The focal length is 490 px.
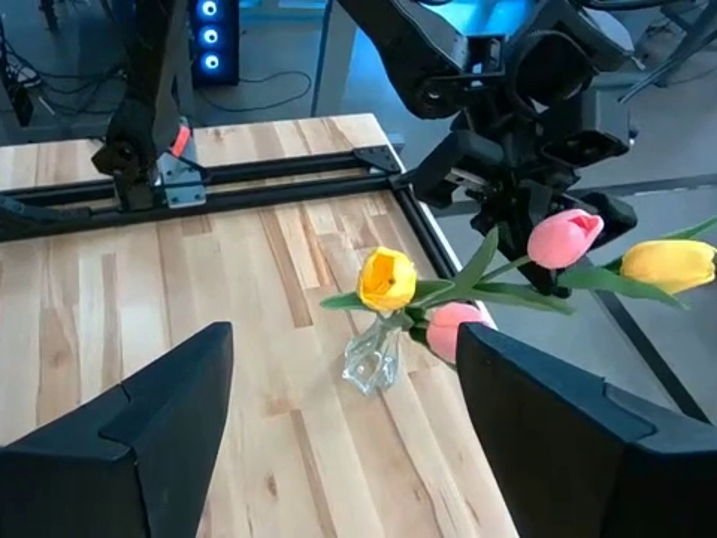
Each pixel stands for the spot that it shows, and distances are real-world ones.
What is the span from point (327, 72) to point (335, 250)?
1273 millimetres

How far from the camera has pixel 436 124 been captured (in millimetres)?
2346

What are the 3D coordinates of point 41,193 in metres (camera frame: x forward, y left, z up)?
(0.602, 0.420, 0.100)

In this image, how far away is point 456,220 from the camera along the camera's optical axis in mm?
2000

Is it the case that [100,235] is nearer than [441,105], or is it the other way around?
[441,105]

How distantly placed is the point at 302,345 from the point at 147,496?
0.512 metres

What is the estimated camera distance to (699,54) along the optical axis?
3.187 meters

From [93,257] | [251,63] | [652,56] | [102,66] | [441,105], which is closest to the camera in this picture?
[441,105]

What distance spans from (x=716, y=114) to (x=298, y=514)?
11.003 feet

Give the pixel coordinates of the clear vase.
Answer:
(368, 359)

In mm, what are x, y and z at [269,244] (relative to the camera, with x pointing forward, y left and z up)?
(648, 121, 33)

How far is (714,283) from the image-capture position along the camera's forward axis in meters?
2.043

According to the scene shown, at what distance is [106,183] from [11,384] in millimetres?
292

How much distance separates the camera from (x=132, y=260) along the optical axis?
59.1cm

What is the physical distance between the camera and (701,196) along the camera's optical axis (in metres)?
2.387

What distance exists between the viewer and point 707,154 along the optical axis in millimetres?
2613

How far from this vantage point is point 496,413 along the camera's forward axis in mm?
97

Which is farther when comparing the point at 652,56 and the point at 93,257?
the point at 652,56
